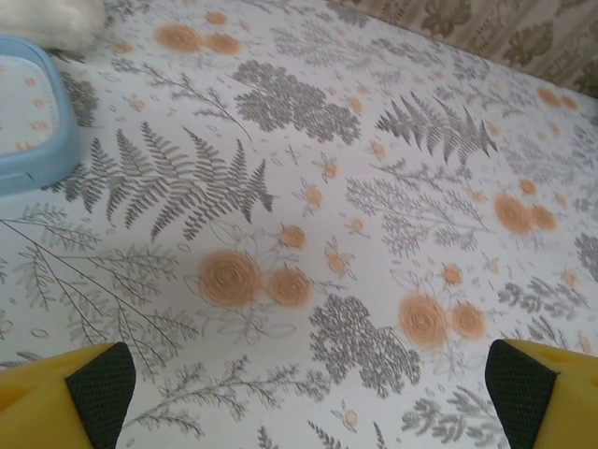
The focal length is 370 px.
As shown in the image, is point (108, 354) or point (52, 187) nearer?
point (108, 354)

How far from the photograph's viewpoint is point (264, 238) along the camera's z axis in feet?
0.869

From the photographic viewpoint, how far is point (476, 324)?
0.940 feet

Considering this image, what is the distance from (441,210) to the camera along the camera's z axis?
0.336m

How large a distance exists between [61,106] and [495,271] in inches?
13.84

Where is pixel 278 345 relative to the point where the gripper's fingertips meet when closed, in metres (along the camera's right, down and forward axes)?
(-0.017, 0.042, 0.137)

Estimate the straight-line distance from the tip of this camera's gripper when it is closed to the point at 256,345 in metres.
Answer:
0.142

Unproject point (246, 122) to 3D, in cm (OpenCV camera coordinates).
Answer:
(-4.8, -8.9, 31.3)

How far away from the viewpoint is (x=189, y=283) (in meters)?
0.232

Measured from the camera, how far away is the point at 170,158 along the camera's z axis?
0.893 feet

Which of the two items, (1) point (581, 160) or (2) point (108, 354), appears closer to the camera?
(2) point (108, 354)

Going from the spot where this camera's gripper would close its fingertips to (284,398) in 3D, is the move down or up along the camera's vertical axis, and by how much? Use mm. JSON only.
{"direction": "down", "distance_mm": 69}

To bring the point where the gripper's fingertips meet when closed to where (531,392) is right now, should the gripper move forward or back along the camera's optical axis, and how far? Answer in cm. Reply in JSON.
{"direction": "back", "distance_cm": 1.7}

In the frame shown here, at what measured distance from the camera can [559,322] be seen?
31.5 cm

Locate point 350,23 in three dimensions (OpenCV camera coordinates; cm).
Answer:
(6.0, -24.6, 44.3)

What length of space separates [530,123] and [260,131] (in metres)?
0.367

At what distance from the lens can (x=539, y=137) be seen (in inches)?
17.94

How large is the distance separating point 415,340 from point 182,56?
31.0 centimetres

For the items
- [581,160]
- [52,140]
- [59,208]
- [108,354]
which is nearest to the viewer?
[108,354]

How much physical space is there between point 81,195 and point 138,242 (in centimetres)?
5.0

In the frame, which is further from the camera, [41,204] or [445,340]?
[445,340]

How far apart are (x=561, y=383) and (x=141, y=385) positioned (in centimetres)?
19.7

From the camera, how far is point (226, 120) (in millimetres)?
307

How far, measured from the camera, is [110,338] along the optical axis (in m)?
0.204

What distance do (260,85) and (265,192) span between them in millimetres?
120

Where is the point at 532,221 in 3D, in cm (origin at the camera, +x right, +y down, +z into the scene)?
(23.6, -0.4, 37.0)

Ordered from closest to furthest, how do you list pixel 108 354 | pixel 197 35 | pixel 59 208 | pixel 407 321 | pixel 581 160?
pixel 108 354 → pixel 59 208 → pixel 407 321 → pixel 197 35 → pixel 581 160
